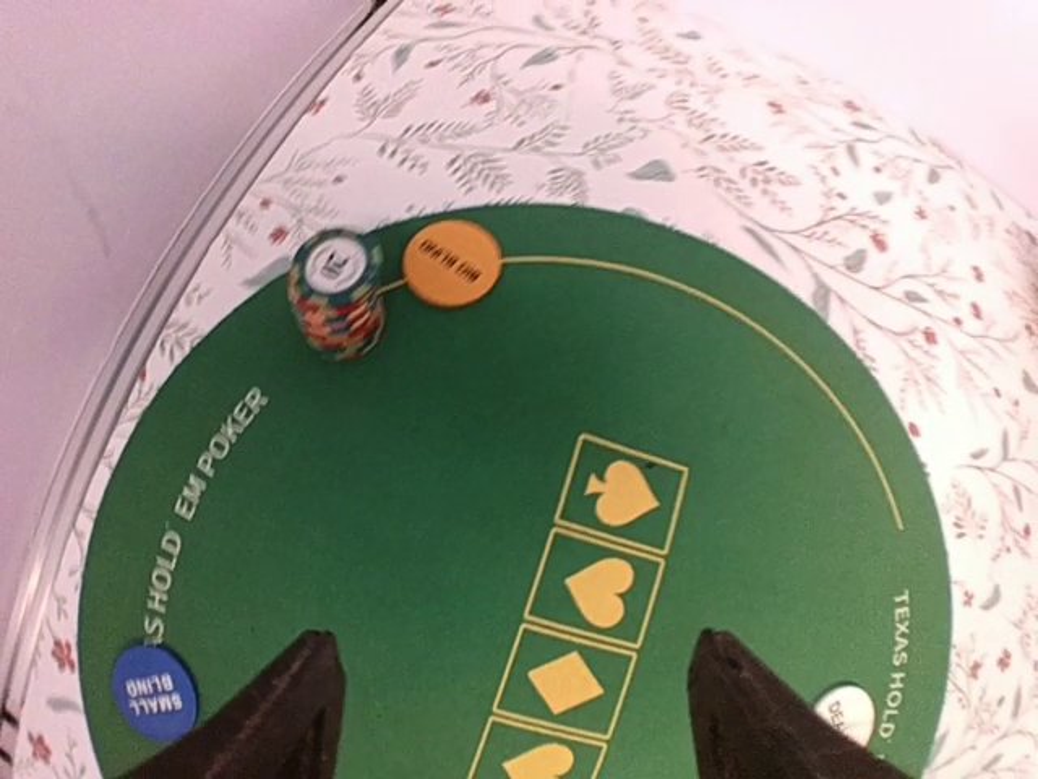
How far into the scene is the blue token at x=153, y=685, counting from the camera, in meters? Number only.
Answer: 0.192
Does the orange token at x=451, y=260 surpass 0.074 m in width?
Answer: no
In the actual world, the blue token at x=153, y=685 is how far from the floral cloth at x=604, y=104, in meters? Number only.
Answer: 0.415
